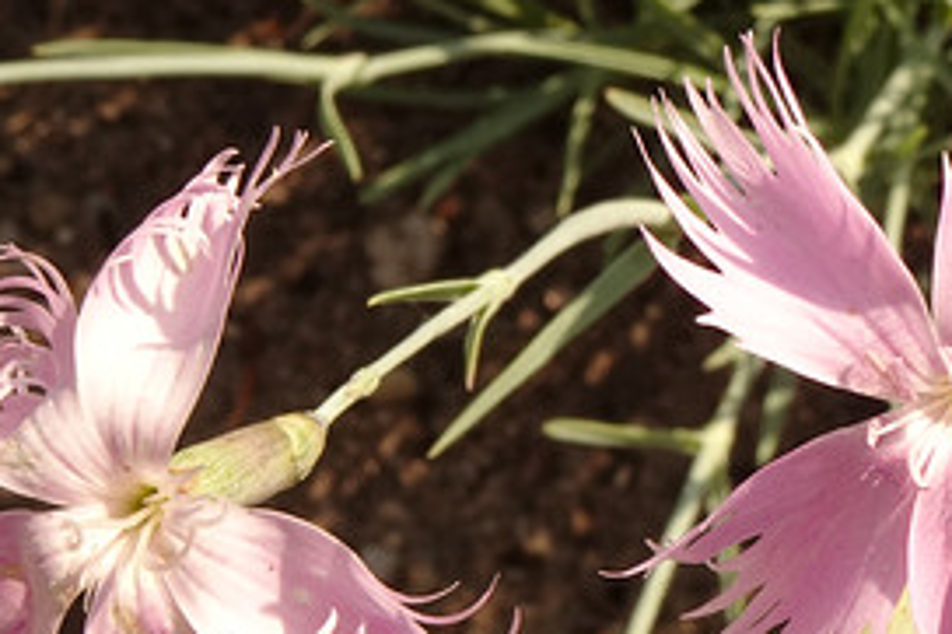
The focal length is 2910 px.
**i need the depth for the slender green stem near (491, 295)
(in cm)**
14.5 cm

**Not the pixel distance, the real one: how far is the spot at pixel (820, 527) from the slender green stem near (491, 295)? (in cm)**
2.1 cm

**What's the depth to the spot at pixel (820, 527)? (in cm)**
14.0 cm

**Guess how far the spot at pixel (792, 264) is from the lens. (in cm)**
14.0 cm

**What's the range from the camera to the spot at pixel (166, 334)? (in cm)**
14.1 cm

